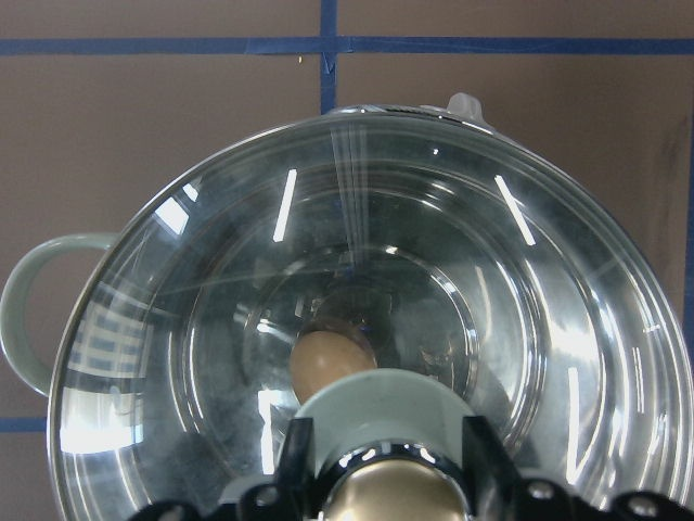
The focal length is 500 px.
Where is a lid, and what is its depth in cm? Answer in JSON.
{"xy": [236, 250], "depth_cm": 23.7}
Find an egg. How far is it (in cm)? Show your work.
Location: (323, 357)
Endpoints: (290, 375), (356, 343)
Size in pixels = √((356 − 290)² + (375 − 343)²) = 73 px
Actual size ≈ 4.2 cm
Depth = focal length × actual size ÷ size in pixels = 500 × 4.2 ÷ 73 = 28.8 cm
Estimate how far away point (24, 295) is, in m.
0.205
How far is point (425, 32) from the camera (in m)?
0.313
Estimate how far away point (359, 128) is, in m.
0.189
